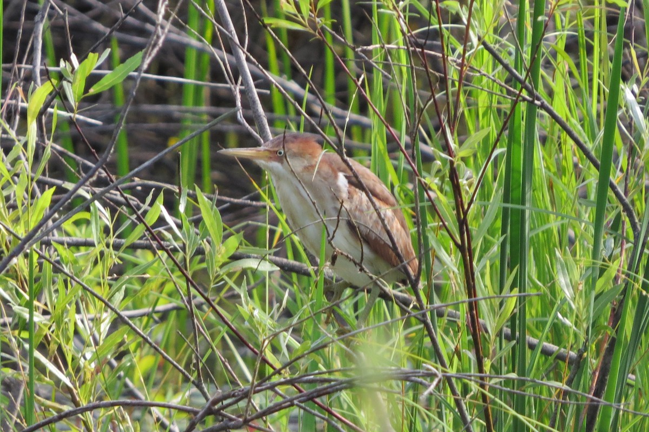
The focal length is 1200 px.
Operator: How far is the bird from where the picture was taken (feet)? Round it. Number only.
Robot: 4
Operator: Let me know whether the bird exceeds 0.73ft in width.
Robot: No
